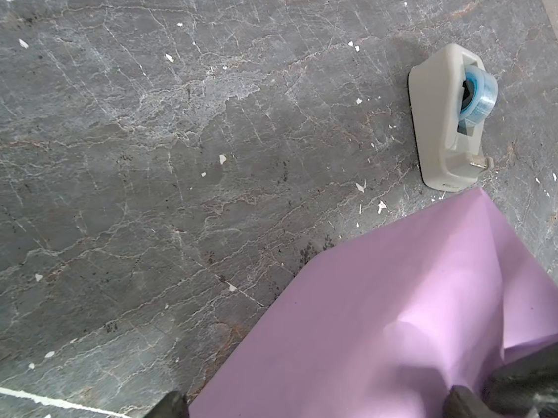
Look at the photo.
Tell me the distance between the camera and the grey-white tape dispenser at pixel (444, 117). Give it in cm. Just the number. (Use 'none' if it's out of view.)
Answer:
28.0
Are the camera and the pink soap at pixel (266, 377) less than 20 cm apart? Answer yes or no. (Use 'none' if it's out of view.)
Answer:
none
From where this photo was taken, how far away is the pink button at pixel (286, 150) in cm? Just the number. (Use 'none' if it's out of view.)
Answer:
none
